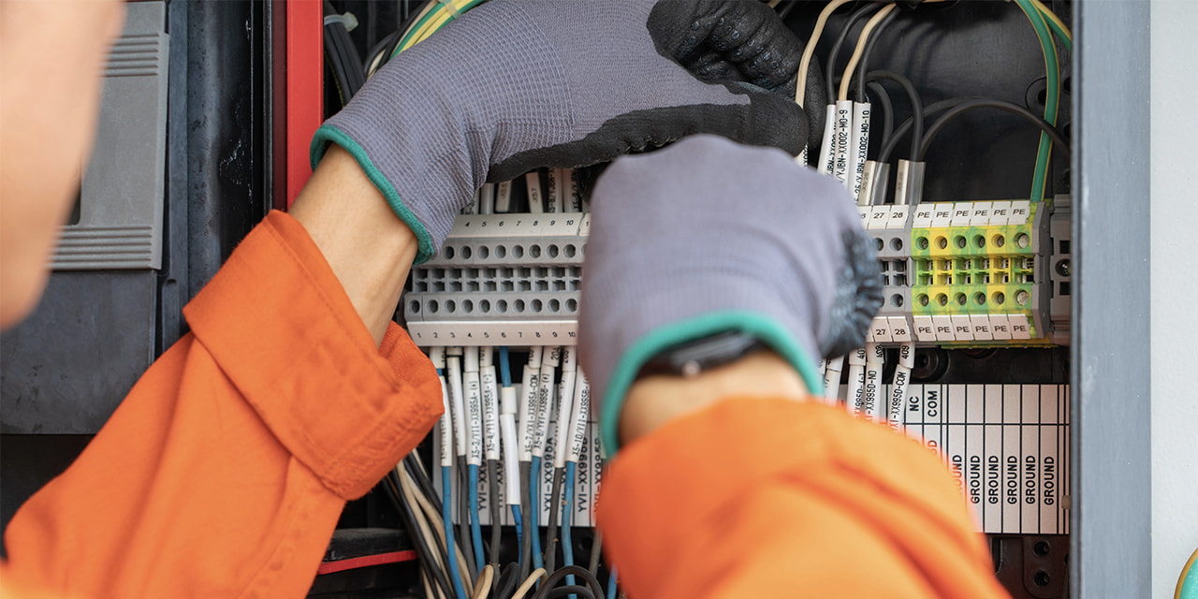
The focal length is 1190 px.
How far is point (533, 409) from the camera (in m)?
0.555
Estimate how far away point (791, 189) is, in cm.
33.1
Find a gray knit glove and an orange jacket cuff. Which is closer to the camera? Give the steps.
Gray knit glove: at (720, 262), depth ~ 31.2 cm
Orange jacket cuff: at (313, 358), depth ~ 45.1 cm
Depths: 31.2 < 45.1
Closer to the camera: gray knit glove
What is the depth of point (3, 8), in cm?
32.8
